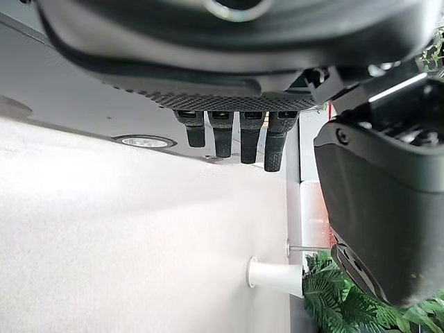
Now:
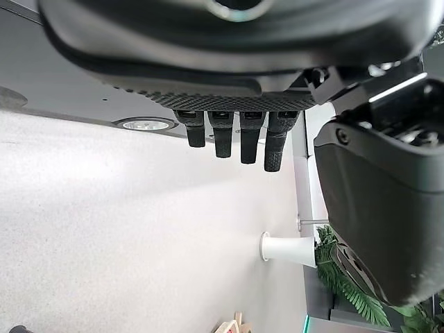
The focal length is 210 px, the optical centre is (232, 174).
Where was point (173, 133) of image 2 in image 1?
[170, 151]
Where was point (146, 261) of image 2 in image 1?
[128, 280]
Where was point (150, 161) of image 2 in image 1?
[145, 177]
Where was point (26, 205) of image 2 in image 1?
[13, 214]
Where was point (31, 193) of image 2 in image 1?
[20, 202]
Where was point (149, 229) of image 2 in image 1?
[135, 247]
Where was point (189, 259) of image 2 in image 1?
[172, 281]
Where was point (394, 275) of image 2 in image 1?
on the gripper
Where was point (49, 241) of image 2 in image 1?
[31, 252]
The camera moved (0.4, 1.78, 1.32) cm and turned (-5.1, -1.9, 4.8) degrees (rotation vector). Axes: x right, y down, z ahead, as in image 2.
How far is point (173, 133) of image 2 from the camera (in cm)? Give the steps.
In image 1: (170, 151)
Lens distortion: small
Corrected for the turn = (170, 151) rotated by (5.1, 1.9, -4.8) degrees = (174, 137)
Shift in y = 137 − 133 = 4 px, too small to triangulate
Estimated depth ≈ 88.3 cm
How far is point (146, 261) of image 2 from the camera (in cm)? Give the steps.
In image 1: (128, 280)
Lens distortion: small
Corrected for the turn = (128, 280) rotated by (5.1, 1.9, -4.8) degrees = (148, 264)
Shift in y = 264 − 261 = 3 px, too small to triangulate
Estimated depth ≈ 81.6 cm
